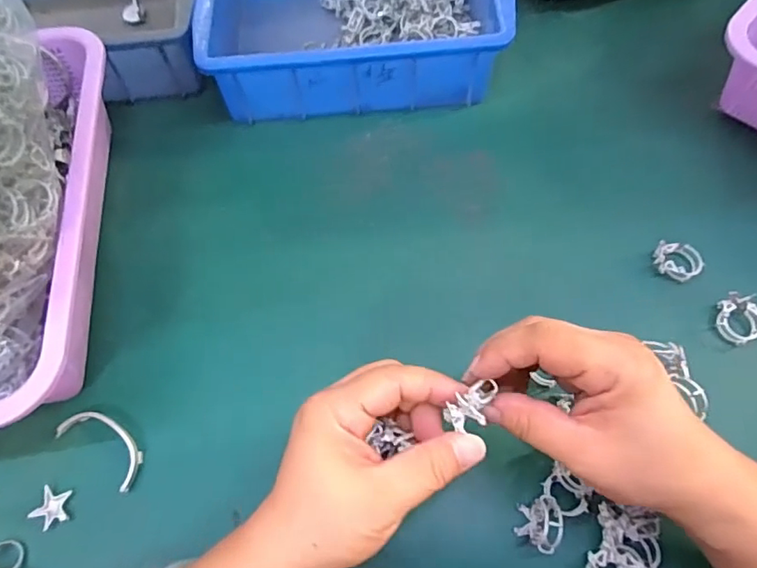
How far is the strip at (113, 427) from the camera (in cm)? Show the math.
Edge pixels: (64, 420), (135, 481)
Actual span ~ 6.0 cm
Apparent span = sqrt((135 - 64)**2 + (481 - 420)**2) = 94 px
Focal length ~ 510 px
Depth = focal length * actual span / apparent span = 510 * 6.0 / 94 = 32.6 cm
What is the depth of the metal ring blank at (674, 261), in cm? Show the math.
Edge pixels: (651, 262), (704, 262)
Actual span ~ 3.8 cm
Apparent span = 704 - 651 = 53 px
Depth = focal length * actual span / apparent span = 510 * 3.8 / 53 = 36.6 cm
